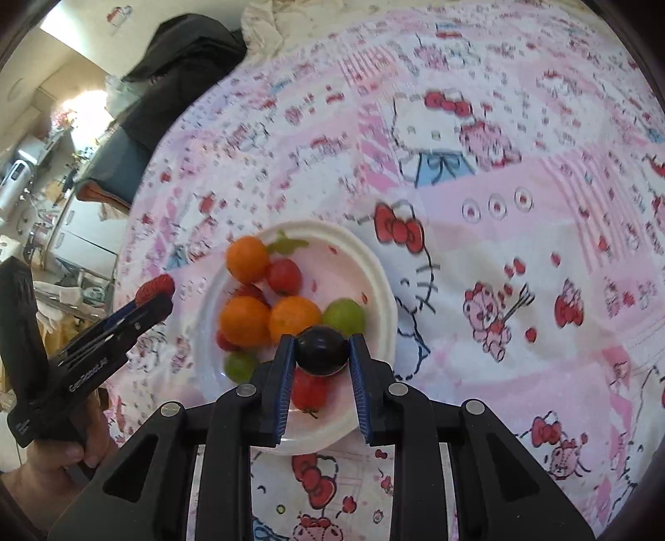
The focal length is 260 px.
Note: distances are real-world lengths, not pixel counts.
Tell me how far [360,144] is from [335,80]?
0.178 metres

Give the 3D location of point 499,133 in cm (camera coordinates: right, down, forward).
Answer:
(15.4, -12.5, 15.7)

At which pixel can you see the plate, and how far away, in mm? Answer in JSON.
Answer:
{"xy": [376, 266], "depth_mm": 175}

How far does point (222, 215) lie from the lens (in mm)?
295

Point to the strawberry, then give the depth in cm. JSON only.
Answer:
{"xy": [154, 286], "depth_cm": 18.9}

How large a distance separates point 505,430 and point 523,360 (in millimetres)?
101

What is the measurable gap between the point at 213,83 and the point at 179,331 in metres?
0.948

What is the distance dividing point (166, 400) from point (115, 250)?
8.390ft

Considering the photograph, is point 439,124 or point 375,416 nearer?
point 375,416

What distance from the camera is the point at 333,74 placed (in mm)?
308

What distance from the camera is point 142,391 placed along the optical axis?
257 millimetres

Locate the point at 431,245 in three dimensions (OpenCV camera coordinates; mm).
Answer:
(76, -22, 168)

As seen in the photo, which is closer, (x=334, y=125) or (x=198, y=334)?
(x=198, y=334)

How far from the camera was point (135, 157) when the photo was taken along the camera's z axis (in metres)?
0.424

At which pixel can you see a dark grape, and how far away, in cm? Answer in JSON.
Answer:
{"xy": [321, 351], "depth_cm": 11.3}

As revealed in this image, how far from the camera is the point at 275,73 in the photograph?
0.441 metres

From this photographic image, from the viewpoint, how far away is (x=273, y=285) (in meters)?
0.215

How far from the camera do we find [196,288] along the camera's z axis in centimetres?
27.5

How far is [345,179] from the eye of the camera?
0.225 m

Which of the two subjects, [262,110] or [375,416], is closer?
[375,416]
